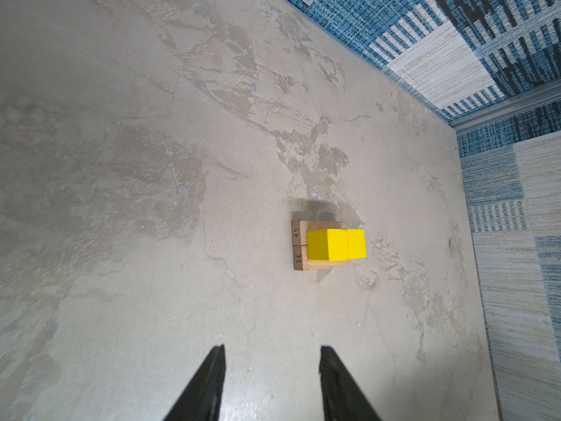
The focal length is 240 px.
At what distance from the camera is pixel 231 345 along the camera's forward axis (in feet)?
0.680

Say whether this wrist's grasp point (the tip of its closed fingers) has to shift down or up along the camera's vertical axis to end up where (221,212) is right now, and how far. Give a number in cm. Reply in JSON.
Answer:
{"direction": "up", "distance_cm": 4.7}

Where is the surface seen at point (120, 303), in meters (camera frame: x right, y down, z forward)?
(-0.113, 0.061, 0.164)

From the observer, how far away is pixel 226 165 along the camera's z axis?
0.227 metres

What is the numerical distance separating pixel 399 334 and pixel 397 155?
27.8cm

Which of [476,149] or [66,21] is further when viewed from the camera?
[476,149]

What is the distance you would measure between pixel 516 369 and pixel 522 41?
2.127ft

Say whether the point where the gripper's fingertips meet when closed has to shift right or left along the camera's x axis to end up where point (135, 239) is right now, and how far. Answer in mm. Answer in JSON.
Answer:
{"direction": "left", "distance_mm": 105}

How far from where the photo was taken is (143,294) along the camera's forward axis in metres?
0.173

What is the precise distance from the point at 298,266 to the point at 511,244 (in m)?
0.634

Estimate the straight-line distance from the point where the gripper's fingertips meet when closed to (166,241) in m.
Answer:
0.129

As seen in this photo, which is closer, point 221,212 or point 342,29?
point 221,212

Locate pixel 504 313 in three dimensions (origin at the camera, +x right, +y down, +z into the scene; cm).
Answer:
(53.6, 23.0, 59.0)

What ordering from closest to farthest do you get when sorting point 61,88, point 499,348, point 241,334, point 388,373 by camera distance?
1. point 61,88
2. point 241,334
3. point 388,373
4. point 499,348

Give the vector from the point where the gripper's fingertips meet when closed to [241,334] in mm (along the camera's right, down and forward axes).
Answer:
(-31, 55, 119)

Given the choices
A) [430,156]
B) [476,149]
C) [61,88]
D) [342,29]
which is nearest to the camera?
[61,88]

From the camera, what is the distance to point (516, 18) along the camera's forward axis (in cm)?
39.4

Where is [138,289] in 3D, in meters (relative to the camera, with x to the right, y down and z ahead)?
(-0.104, 0.054, 0.171)

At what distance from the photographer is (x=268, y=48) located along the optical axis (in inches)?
11.07

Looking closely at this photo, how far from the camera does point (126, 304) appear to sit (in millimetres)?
166

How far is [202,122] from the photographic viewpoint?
218mm

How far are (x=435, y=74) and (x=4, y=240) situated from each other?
0.685m

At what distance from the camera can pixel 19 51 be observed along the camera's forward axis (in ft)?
0.484

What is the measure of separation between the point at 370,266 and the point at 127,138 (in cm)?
32.0

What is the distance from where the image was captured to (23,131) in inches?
5.69

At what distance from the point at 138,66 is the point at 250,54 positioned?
4.90 inches

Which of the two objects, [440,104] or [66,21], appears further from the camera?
[440,104]
